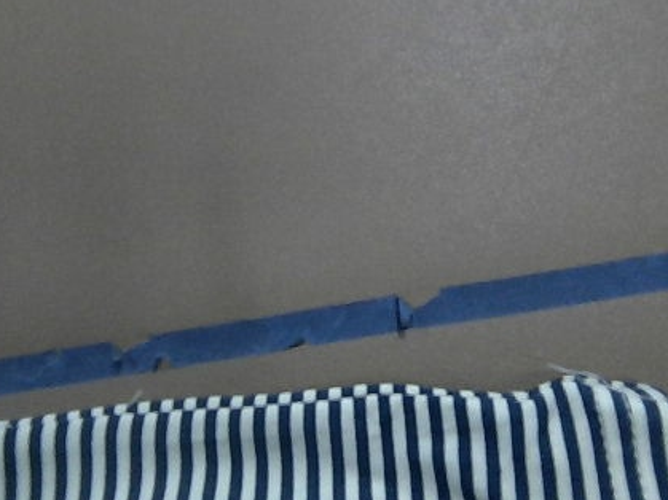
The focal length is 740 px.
is the camera less than 80 millimetres away from the point at (276, 435)
(Y/N) -> N
Report the depth value at the point at (324, 198). Give it in mm. Leave out the unit. -> 210
From where this photo was taken, how far away is the point at (601, 328)? Give it in mm. Leave out the unit. -> 194
How far back from the lens is the point at (652, 195)? Give it in mm. Leave out the unit. -> 203
Give me the depth of the point at (141, 341). Give it in mm. Leave out the unit. -> 202
Depth estimate for the point at (314, 105), please. Give it in mm. Leave out the unit. -> 219
